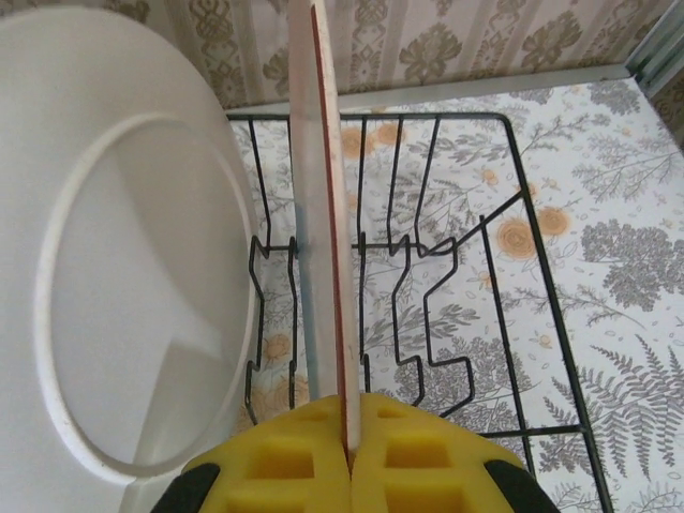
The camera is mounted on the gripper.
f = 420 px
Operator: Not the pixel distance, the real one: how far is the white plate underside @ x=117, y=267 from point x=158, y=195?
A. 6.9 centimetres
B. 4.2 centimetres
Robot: B. 4.2 centimetres
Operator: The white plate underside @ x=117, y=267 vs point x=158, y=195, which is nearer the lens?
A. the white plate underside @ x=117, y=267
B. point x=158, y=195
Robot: A. the white plate underside @ x=117, y=267
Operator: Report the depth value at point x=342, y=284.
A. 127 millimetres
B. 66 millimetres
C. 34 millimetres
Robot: B. 66 millimetres
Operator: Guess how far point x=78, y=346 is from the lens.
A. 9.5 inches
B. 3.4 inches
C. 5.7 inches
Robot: C. 5.7 inches
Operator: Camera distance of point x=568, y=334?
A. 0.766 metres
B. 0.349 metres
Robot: B. 0.349 metres
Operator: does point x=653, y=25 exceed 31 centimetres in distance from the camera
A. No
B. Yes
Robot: B. Yes
